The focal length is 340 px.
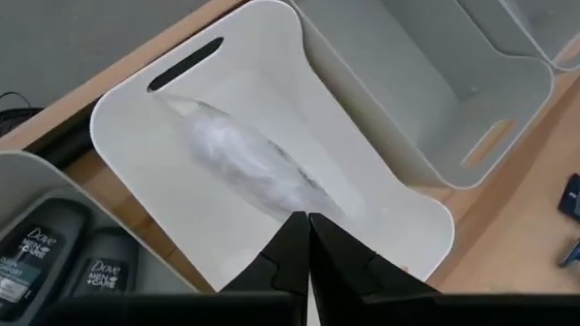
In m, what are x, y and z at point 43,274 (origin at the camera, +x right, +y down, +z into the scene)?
(-0.140, 0.064, 0.181)

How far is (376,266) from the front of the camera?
0.07 metres

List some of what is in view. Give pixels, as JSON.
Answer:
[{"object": "white crinkly packet", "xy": [245, 160]}]

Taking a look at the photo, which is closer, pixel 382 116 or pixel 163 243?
pixel 382 116

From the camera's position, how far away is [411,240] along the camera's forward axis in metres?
0.23

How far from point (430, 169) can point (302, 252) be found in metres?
0.16

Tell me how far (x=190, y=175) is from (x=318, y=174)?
0.331ft

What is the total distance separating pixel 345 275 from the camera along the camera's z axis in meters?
0.07

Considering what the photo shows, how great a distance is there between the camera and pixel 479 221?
0.32 m

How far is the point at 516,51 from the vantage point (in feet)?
0.87

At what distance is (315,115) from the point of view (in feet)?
0.84

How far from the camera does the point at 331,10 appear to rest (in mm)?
300

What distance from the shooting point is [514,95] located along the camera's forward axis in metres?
0.27

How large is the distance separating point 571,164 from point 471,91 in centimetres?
15.7

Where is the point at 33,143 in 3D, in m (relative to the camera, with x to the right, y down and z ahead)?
(-0.162, -0.012, 0.204)

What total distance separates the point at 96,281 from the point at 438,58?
0.33 meters

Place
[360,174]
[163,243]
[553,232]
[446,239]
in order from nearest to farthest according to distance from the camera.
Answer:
[446,239] < [163,243] < [360,174] < [553,232]

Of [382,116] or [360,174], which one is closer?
[382,116]
